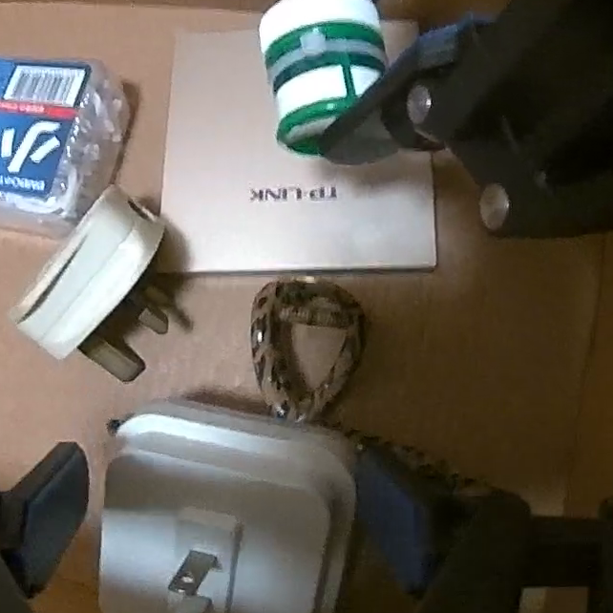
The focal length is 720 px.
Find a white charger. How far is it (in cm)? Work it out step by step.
Pixel: (226, 514)
Opposite edges: (102, 510), (349, 555)
Size in pixels = √((349 − 102)² + (555 − 510)²) = 251 px
Actual size ≈ 5.8 cm
Depth = focal length × actual size ÷ size in pixels = 720 × 5.8 ÷ 251 = 16.6 cm
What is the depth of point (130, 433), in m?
0.166
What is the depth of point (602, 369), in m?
0.172
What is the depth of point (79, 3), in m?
0.261
